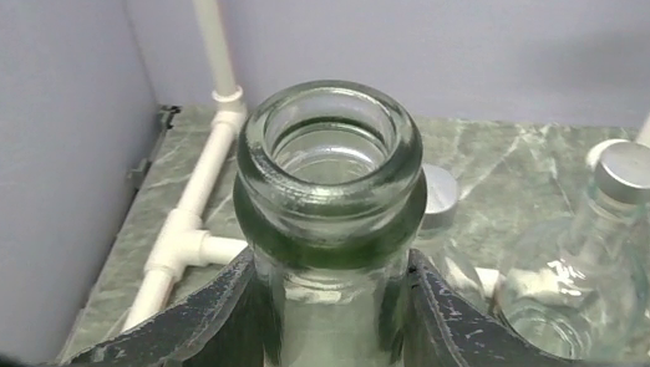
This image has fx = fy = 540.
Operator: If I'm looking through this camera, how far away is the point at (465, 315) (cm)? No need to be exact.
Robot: 9 centimeters.
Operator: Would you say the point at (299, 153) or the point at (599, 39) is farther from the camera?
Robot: The point at (599, 39) is farther.
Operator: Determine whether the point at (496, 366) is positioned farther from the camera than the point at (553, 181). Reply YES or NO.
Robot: NO
